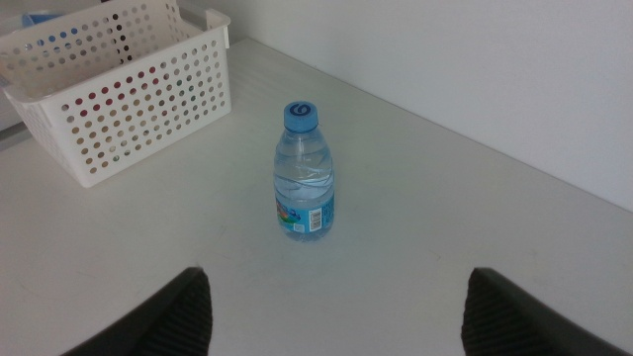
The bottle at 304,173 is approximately 61 millimeters in width.
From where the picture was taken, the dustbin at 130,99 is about 545 millimeters away.
